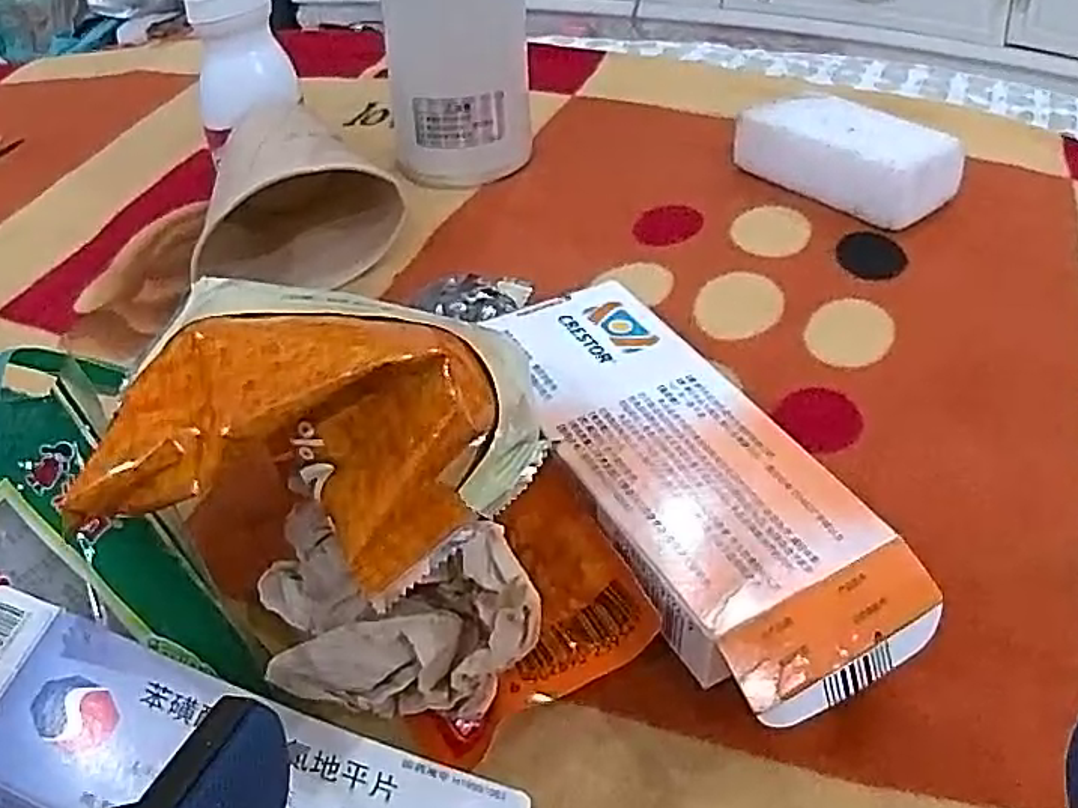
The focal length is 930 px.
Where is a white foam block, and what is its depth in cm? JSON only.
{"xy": [842, 157], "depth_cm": 36.3}
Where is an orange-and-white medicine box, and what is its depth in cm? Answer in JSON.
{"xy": [732, 507], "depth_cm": 22.7}
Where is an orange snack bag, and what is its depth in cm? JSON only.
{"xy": [342, 431], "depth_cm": 17.0}
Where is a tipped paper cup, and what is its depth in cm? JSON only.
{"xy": [301, 218], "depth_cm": 36.4}
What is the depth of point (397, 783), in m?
0.17
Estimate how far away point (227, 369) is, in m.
0.17
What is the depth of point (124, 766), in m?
0.14
